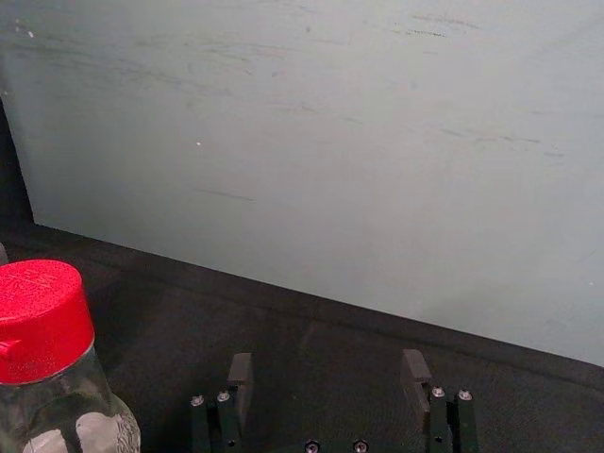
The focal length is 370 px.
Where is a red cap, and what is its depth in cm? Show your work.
Pixel: (47, 330)
Edges: (47, 260), (47, 377)
Size in the image = 377 - 260 = 117 px
Actual size: about 3.3 cm
Depth = focal length * actual size / size in the image = 370 * 3.3 / 117 = 10.4 cm
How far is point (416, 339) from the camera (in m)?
0.35
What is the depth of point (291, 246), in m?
0.72
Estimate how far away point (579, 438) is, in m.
0.28
